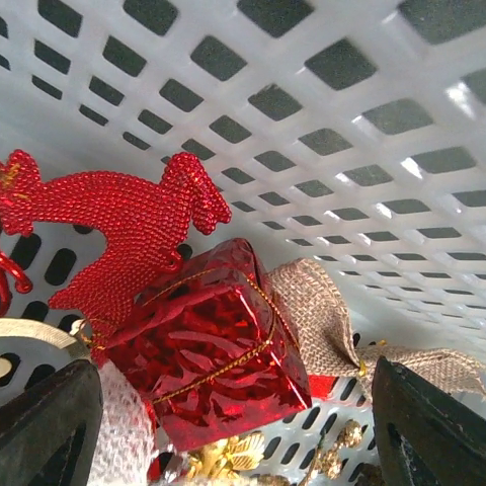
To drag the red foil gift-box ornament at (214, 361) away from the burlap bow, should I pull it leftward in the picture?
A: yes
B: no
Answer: A
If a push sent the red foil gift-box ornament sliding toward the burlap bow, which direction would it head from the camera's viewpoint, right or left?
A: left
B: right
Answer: B
